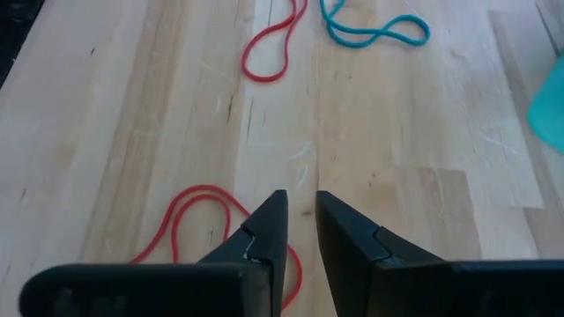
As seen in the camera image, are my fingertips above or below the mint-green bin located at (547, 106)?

below

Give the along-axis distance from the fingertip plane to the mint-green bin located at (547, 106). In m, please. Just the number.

0.086

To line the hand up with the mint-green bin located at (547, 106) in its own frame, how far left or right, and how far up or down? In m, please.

right by 0.160; up by 0.021

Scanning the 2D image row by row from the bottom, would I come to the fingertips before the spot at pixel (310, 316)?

no

